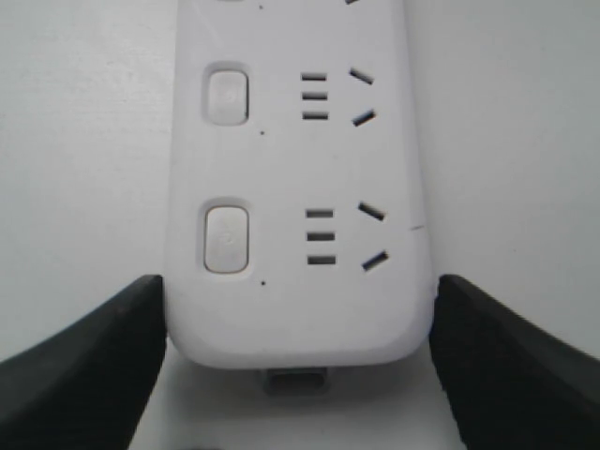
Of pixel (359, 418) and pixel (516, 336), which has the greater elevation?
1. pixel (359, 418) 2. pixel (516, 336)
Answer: 2
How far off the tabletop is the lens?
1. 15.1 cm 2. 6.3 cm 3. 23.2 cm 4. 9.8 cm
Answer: 1
